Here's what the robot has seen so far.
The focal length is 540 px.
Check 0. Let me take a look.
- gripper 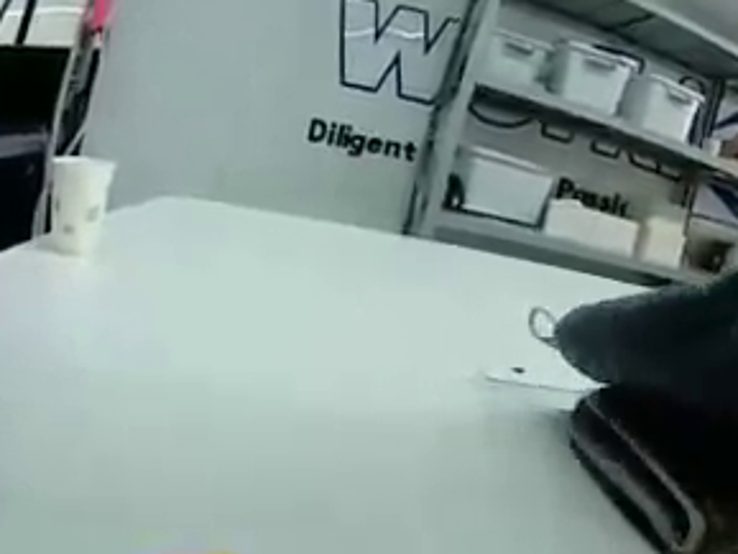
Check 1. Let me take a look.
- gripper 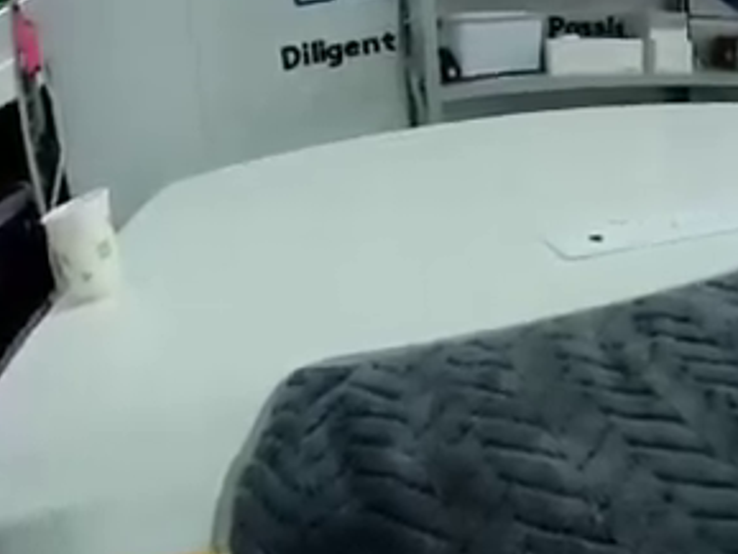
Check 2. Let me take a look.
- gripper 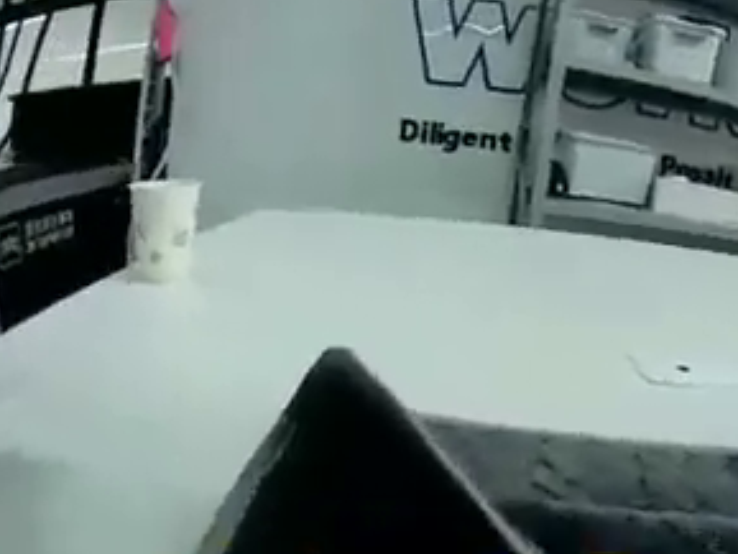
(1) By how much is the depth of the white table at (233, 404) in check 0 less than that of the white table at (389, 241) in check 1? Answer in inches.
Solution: 6.0
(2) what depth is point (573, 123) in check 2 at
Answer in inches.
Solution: 93.7
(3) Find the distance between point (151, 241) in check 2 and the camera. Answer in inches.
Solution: 18.1
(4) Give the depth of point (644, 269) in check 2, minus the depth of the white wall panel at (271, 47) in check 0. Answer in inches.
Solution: -71.4
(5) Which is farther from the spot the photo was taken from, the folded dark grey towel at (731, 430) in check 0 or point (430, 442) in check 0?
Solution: point (430, 442) in check 0
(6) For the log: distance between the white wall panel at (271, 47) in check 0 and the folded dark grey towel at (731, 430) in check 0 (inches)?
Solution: 103.1
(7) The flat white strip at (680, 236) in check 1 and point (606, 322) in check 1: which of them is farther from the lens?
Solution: flat white strip at (680, 236) in check 1
